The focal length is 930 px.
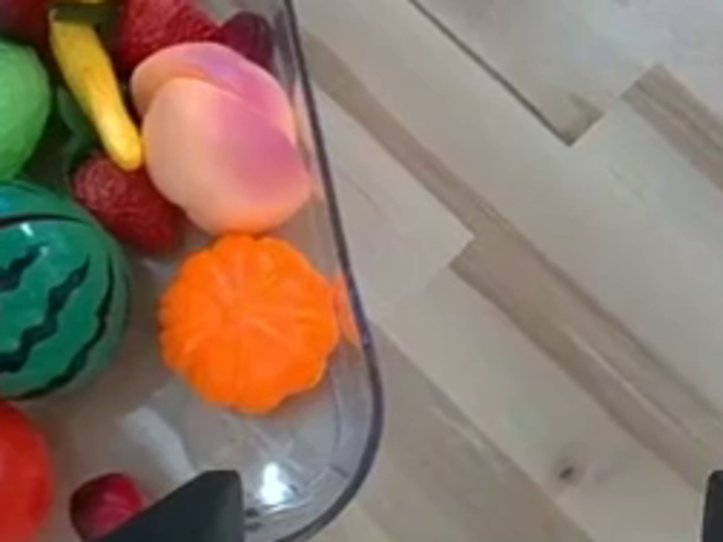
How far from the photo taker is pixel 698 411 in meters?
0.29

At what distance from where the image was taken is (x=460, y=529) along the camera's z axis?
0.28 meters

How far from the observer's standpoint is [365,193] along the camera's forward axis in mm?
314

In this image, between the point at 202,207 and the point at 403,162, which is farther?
the point at 403,162

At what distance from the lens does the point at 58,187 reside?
0.985ft

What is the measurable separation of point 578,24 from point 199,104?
0.14 metres

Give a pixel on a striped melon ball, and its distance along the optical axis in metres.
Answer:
(10, 291), 0.247 metres

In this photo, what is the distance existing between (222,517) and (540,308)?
22.1 cm

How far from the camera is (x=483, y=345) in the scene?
29.9 cm

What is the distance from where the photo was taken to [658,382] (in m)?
0.29

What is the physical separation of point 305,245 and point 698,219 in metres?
0.13

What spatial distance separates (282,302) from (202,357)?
0.03m

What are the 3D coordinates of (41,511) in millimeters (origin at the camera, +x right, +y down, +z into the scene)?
(-90, 68, 264)

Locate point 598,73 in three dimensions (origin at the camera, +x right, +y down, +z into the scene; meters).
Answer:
(0.081, -0.067, 0.320)

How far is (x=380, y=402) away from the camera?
296mm

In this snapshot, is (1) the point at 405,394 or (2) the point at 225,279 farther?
(1) the point at 405,394

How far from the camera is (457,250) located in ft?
1.01

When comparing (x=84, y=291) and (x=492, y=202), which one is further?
(x=492, y=202)
